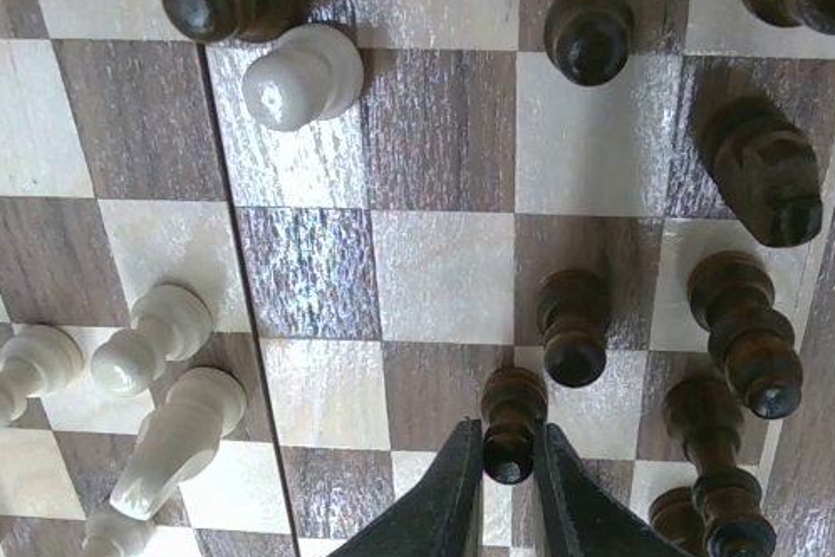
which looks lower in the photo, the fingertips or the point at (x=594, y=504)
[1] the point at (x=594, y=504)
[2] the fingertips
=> 1
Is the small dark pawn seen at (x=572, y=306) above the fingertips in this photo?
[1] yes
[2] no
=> 1
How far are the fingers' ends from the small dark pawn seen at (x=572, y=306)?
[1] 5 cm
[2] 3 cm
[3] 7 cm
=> 2
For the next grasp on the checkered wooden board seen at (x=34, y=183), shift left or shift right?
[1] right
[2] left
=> 2
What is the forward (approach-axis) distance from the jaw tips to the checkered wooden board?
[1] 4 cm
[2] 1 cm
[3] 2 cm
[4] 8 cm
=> 1
